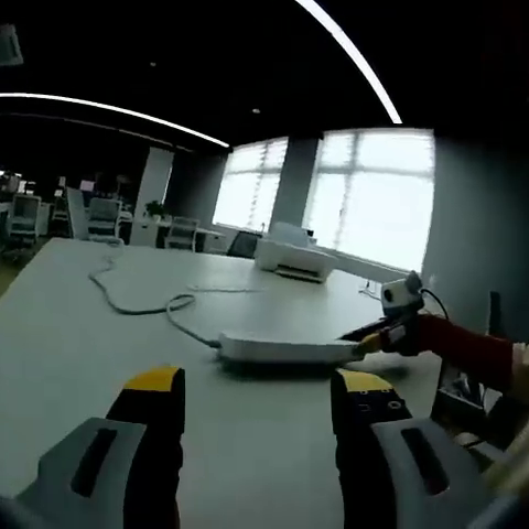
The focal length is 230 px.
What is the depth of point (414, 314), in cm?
32.3
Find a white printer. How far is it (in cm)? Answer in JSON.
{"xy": [283, 252], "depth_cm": 115.6}
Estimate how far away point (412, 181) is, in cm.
206.3
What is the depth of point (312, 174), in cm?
308.0
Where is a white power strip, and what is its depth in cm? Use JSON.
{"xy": [244, 347], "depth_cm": 28.3}
